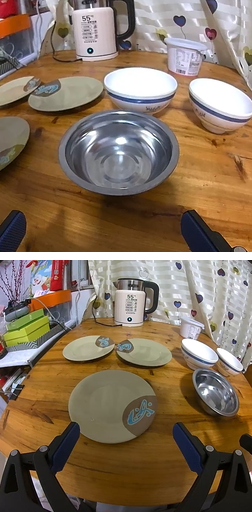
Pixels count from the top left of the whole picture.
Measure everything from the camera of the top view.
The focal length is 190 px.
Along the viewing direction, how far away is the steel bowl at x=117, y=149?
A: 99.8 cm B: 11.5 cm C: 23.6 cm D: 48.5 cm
C: 23.6 cm

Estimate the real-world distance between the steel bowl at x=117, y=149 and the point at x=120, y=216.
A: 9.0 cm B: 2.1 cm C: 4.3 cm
A: 9.0 cm

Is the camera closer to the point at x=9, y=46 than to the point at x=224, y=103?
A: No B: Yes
A: No

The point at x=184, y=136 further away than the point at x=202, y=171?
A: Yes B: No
A: Yes

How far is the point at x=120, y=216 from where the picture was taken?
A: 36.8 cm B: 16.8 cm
B: 16.8 cm

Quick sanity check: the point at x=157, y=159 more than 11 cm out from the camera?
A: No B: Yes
B: Yes

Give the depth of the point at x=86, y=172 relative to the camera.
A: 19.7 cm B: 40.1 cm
A: 19.7 cm

